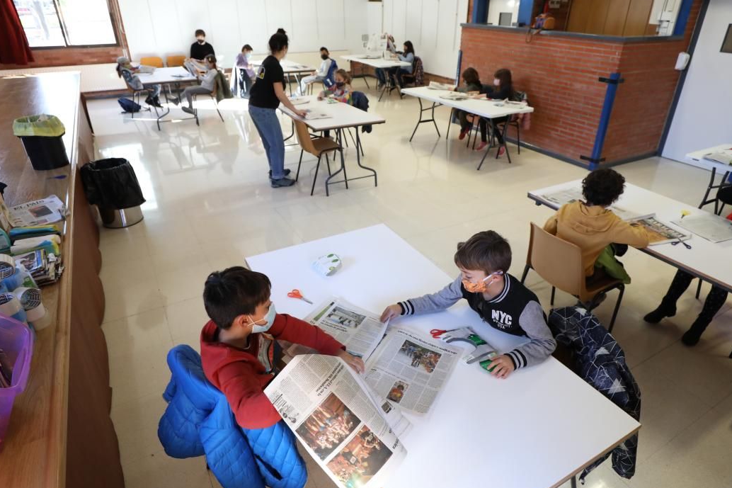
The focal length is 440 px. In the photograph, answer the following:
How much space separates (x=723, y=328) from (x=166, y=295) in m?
3.74

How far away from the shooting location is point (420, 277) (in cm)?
202

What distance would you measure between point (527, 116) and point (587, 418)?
18.4ft

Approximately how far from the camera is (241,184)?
506 cm

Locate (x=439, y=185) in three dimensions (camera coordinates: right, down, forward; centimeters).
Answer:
(84, -66, 501)

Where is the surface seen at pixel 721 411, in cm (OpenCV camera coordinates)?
(183, 86, 227)

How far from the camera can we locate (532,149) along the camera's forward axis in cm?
625

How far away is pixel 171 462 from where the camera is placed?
6.71ft

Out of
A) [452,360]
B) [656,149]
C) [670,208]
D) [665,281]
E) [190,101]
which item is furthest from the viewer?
[190,101]

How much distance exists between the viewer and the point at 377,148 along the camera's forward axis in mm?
6276

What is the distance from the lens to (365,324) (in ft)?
5.61

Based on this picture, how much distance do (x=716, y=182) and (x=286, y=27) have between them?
8.96m

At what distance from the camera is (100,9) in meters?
8.79

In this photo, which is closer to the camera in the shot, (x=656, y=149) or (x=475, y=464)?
(x=475, y=464)

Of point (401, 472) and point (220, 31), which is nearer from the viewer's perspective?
point (401, 472)

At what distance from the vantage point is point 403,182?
5.11 m

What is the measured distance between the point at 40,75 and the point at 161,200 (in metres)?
4.71

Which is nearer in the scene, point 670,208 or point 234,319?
point 234,319

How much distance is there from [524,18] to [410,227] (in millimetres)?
5101

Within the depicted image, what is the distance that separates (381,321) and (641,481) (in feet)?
4.58

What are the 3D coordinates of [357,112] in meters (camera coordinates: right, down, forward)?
(-0.10, -1.52, 5.08)

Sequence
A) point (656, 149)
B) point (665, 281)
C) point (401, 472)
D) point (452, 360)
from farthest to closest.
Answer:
point (656, 149), point (665, 281), point (452, 360), point (401, 472)

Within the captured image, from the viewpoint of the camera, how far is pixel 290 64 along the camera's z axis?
352 inches
